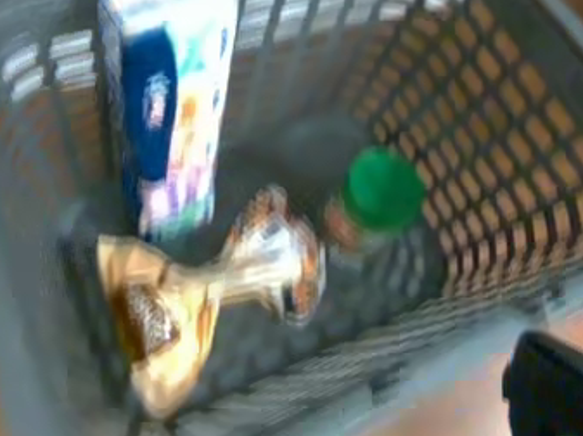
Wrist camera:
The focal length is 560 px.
[request] Measuring each object's horizontal distance from the right edge of the image, which is closer, the tissue pack or the jar?
[reply] The jar.
[request] To tow the tissue pack toward the nearer side edge of the picture, do you pull it left?
[reply] Yes.
[request] Quick one, camera's view: which side of the jar is closer to the gripper, left or right?
[reply] Left.
[request] Suppose the snack bag at pixel x=191, y=307 gets nudged to the right in the picture; would it end up more centred?
[reply] Yes.
[request] Scanning the photo from top to bottom, which of the jar or the tissue pack would you reach first?
[reply] The tissue pack.
